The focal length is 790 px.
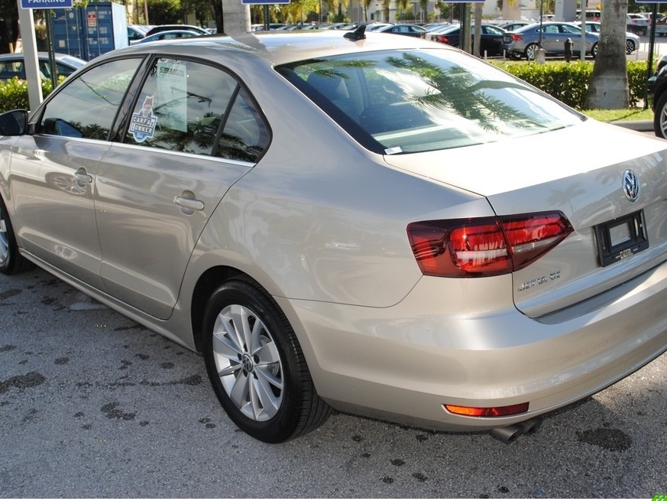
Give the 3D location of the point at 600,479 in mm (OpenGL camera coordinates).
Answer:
(1042, -893, -3090)

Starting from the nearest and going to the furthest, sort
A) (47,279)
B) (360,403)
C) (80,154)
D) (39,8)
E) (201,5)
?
(360,403) → (80,154) → (47,279) → (39,8) → (201,5)

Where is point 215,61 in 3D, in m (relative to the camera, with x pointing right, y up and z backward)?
(-0.55, 0.88, -3.64)

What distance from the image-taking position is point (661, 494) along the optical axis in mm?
2991

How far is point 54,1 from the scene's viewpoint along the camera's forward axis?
10.8 metres

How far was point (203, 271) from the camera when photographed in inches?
136

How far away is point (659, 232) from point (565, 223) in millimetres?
721

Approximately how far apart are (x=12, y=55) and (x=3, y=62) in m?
0.24

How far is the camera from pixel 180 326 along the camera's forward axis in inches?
147

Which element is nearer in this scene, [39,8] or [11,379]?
[11,379]

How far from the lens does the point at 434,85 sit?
11.8ft

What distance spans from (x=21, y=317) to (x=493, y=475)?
127 inches

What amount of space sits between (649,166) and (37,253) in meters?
3.68

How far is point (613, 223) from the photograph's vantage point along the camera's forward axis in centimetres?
296

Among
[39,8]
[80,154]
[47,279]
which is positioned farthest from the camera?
[39,8]

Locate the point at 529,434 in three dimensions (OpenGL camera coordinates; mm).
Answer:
(856, -802, -3443)

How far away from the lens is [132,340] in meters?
4.61

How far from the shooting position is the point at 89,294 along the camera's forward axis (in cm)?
452

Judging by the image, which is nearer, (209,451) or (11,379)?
(209,451)

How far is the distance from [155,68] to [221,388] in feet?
5.44

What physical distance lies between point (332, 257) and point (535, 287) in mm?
728

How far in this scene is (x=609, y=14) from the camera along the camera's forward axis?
13.2 m

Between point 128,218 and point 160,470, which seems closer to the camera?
point 160,470
